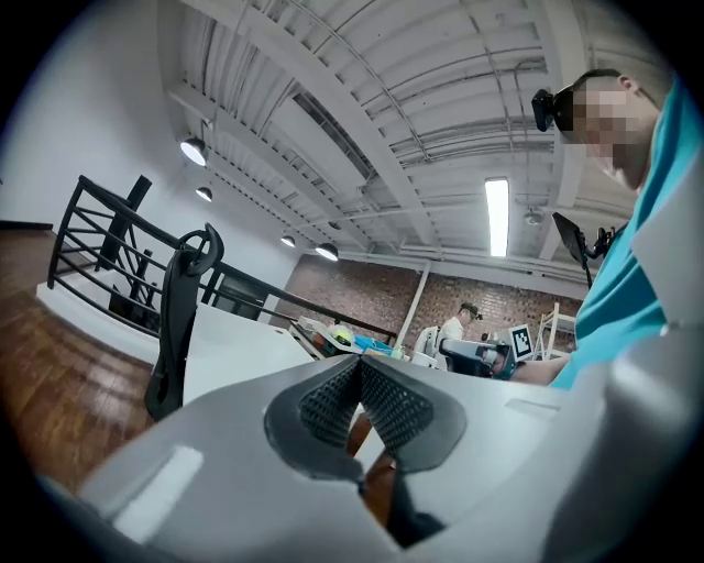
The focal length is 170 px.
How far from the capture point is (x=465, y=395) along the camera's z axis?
0.056 meters

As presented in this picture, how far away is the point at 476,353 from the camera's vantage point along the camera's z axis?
232mm

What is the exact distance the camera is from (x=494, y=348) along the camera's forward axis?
0.235 meters

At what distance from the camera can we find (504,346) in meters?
0.227

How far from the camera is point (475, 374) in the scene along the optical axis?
23.2cm

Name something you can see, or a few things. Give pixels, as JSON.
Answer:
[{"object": "brick wall", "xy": [363, 297]}, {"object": "table", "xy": [237, 346]}, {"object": "office chair", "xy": [182, 319]}, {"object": "person", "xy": [453, 328]}]

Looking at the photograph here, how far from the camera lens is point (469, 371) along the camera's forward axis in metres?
0.239

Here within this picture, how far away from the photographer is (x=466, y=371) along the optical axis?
0.789 ft
